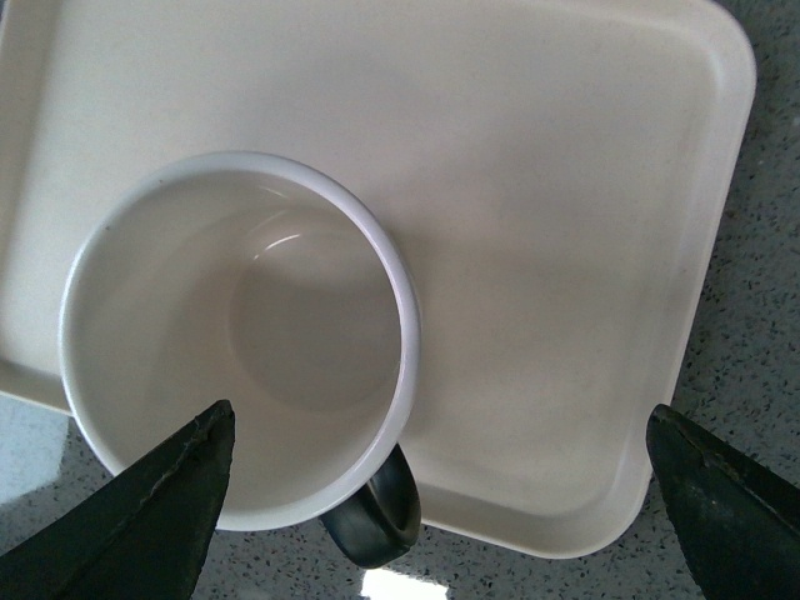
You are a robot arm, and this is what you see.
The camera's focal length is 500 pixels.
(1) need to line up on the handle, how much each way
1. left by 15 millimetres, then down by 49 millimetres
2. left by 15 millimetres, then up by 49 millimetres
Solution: 1
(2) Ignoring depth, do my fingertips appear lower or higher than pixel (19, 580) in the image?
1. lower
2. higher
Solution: 2
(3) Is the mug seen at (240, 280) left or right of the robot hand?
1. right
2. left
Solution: 2
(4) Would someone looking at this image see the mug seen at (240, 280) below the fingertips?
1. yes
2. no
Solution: 2
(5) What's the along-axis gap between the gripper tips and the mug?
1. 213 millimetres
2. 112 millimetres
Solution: 2
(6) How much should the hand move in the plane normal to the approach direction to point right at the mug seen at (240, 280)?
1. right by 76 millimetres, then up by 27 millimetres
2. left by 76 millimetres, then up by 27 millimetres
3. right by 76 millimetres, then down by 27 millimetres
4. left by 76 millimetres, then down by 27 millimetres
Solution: 4
